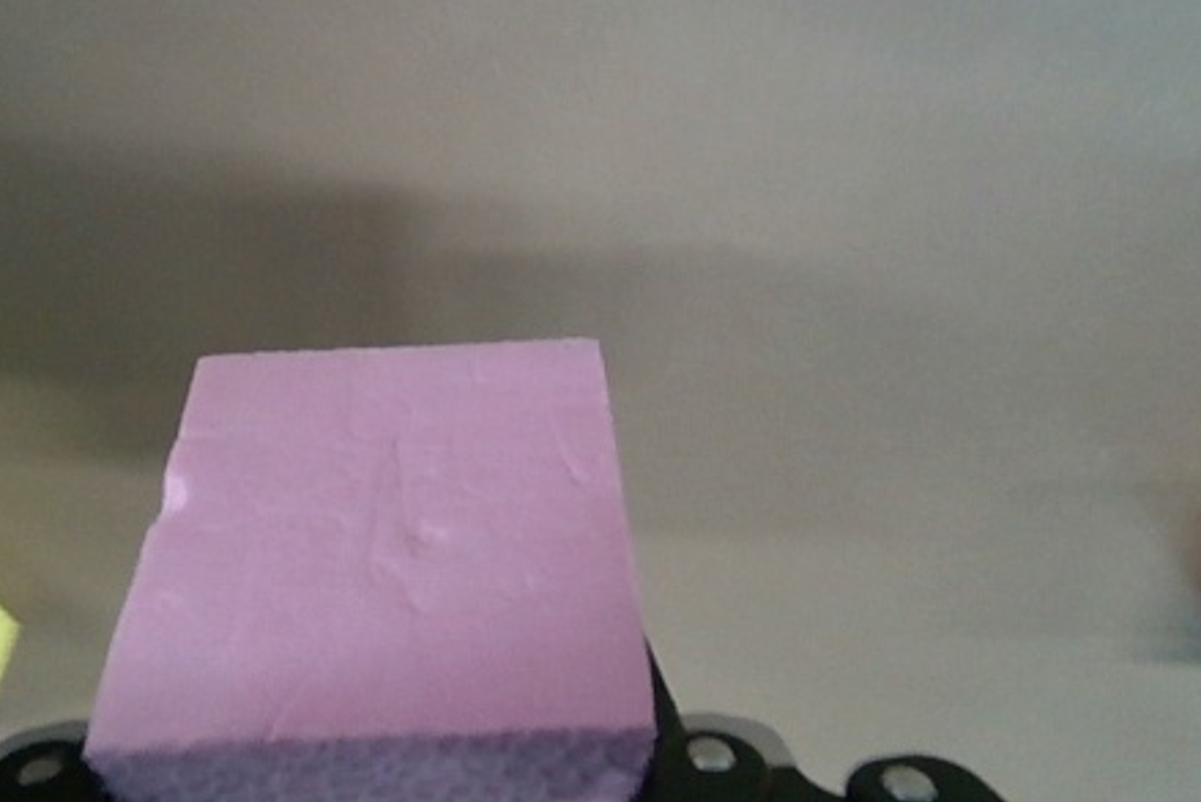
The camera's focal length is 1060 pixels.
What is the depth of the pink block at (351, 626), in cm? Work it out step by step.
Physical size: about 5.8 cm
Edges: (119, 626), (638, 626)
Size in the image = 638 - 119 = 519 px
Distance = focal length * physical size / size in the image = 1060 * 5.8 / 519 = 11.8 cm
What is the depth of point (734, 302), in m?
0.22
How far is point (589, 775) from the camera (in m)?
0.11
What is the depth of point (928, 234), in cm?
21.2
